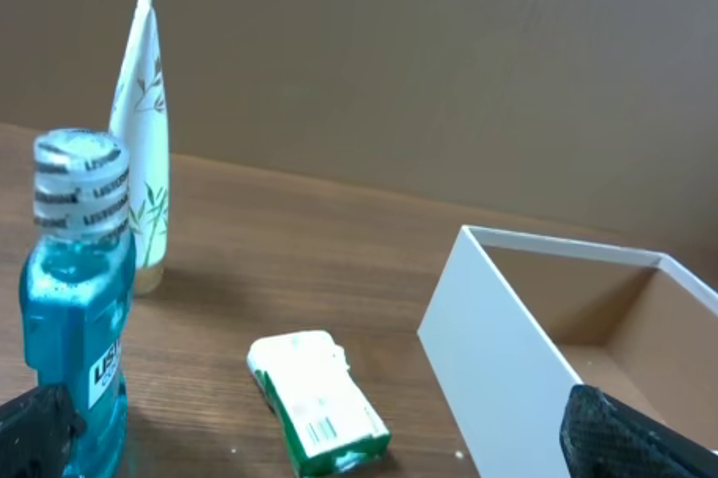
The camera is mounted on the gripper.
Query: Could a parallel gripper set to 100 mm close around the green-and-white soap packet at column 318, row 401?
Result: Yep.
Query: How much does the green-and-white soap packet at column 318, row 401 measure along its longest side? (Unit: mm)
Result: 90
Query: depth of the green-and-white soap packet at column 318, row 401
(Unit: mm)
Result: 289
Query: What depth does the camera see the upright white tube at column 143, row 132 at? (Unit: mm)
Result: 320
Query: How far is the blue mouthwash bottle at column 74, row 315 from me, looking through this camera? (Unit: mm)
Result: 173
